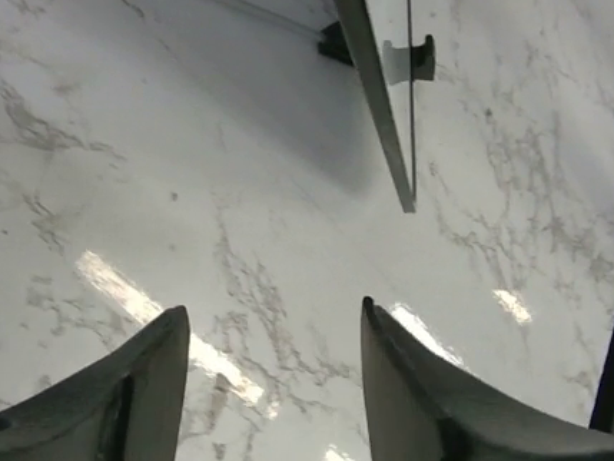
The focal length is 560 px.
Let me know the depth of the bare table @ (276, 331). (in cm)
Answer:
27.3
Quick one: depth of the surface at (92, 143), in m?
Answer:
0.227
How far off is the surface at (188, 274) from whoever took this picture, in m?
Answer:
0.247
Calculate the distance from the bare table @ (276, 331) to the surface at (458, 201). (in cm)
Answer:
16.9
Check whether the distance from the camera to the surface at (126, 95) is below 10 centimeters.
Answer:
no
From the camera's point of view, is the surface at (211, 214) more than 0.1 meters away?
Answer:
yes
